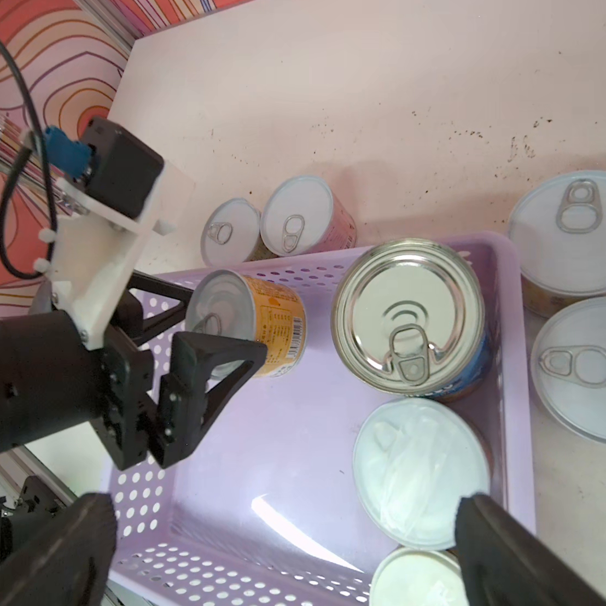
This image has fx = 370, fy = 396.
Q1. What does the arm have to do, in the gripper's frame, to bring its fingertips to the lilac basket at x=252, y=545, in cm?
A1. 3.9 to the left, 25.1 down, 15.1 forward

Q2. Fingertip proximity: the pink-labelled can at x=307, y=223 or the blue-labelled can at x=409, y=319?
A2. blue-labelled can

